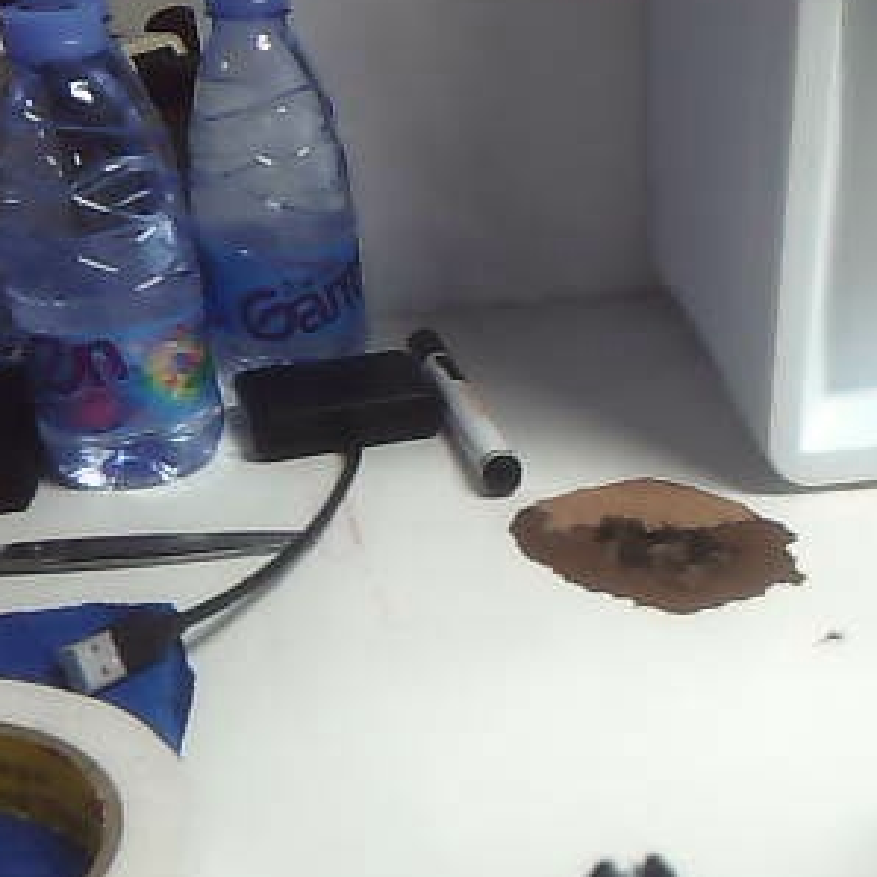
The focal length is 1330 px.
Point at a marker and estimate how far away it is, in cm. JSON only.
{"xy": [487, 451], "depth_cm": 50.2}
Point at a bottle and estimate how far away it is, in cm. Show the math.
Pixel: (92, 222)
Endpoints: (59, 11), (136, 487)
Size in pixels = sqrt((136 - 59)**2 + (487 - 11)**2) = 482 px
True size ~ 16.7 cm
Depth = focal length * true size / size in pixels = 1330 * 16.7 / 482 = 46.1 cm
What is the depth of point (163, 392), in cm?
49.9
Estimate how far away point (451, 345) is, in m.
0.624
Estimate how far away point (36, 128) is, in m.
0.459
